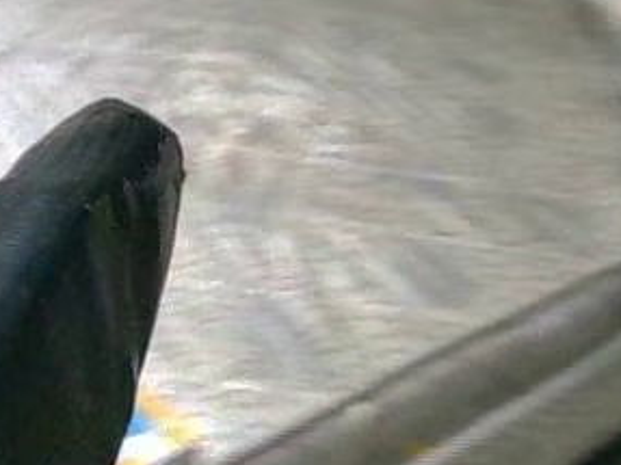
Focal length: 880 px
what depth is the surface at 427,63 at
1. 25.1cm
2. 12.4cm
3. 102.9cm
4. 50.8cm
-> 3
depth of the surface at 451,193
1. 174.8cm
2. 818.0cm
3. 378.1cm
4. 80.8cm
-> 4
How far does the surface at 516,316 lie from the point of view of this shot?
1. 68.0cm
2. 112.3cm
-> 1
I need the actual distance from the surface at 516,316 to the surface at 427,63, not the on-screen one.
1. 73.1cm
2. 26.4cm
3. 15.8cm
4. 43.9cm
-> 4
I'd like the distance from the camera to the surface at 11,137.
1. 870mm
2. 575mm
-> 1
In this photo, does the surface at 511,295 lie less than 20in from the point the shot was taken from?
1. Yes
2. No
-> 2
